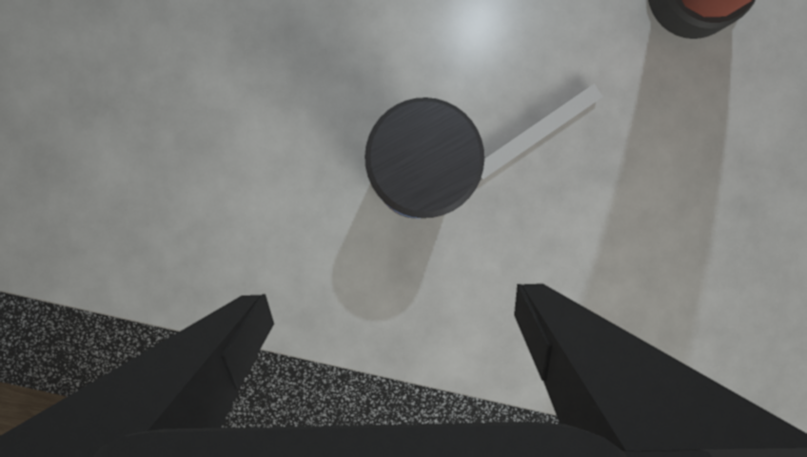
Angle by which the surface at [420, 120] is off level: 0 degrees
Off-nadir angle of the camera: 2 degrees
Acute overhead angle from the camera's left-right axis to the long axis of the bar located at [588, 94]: 34 degrees
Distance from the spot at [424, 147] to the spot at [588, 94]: 7.8 inches
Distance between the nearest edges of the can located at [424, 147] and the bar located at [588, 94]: 0.7 inches
